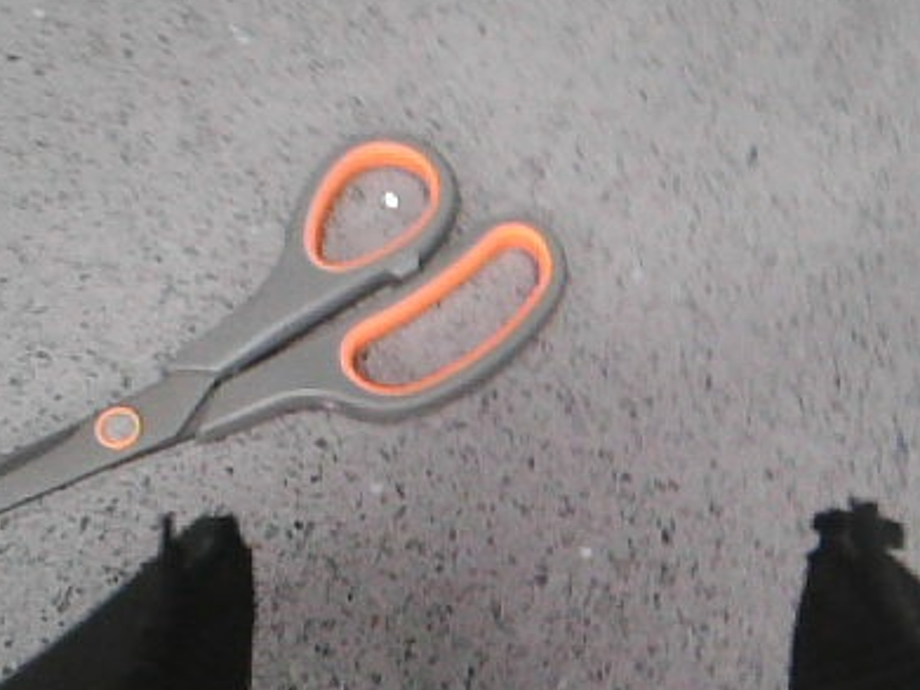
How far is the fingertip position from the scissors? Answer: Something like 18.9 cm.
